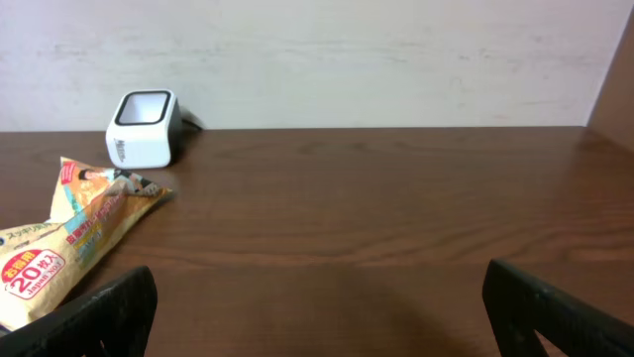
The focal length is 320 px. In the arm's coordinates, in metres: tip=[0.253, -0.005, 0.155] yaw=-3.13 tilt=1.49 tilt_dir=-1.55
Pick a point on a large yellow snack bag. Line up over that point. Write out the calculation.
Large yellow snack bag: pixel (52, 251)
Spot straight below the gripper: below the picture
Error right in the picture ≈ -0.220 m
Error up in the picture ≈ 0.133 m
Picture right, in the arm's axes = (cos(yaw), sin(yaw)) = (cos(-3.13), sin(-3.13)) = (-1.000, -0.012)
Picture up, in the arm's axes = (-sin(yaw), cos(yaw)) = (0.012, -1.000)
Move = error right · picture right + error up · picture up = -0.220 · (-1.000, -0.012) + 0.133 · (0.012, -1.000) = (0.222, -0.130) m
Goal = tip + move = (0.253, -0.005) + (0.222, -0.130) = (0.475, -0.135) m
Distance to move = √(0.222² + (-0.130)²) = 0.257 m
Lined up already (within 0.02 m)? 0.257 ≥ 0.02, so no
